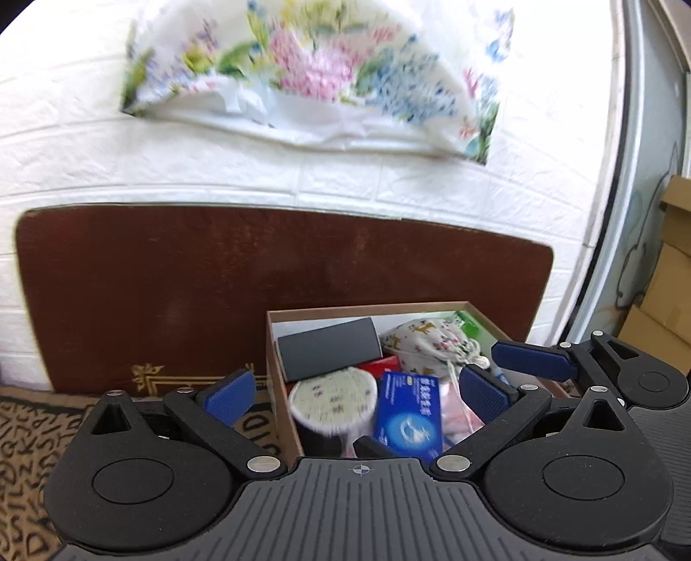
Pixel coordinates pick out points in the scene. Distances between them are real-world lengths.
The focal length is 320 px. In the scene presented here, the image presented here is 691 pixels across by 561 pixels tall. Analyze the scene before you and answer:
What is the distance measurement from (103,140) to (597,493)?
0.430m

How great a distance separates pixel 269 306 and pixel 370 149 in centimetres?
22.2

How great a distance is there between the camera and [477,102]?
34.6 centimetres

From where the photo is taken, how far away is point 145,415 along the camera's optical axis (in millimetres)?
77

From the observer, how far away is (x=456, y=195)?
0.449 metres

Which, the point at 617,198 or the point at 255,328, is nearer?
the point at 255,328

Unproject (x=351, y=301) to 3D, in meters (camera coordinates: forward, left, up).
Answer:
(0.416, 0.009, -0.011)

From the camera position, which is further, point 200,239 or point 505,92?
point 505,92

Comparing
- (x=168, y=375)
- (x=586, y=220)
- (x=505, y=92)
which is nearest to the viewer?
(x=168, y=375)

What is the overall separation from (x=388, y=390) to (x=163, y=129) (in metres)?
0.354

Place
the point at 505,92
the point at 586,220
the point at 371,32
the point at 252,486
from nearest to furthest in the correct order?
the point at 252,486 → the point at 371,32 → the point at 505,92 → the point at 586,220

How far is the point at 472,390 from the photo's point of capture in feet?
0.385

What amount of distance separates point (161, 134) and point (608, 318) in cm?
129.8

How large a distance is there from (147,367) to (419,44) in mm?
493

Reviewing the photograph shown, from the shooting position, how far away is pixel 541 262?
53.1 centimetres

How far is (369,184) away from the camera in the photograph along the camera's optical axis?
390mm

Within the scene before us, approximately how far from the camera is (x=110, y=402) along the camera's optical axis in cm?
7.3

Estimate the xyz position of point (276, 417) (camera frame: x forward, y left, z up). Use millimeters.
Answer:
(346, 95, -145)

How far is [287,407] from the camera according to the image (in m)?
0.247

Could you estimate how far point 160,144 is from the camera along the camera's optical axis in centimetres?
27.0

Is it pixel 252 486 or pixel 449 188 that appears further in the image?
pixel 449 188

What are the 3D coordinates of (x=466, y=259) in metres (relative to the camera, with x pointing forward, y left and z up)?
(0.457, -0.160, 0.050)

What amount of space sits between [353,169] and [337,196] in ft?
0.130
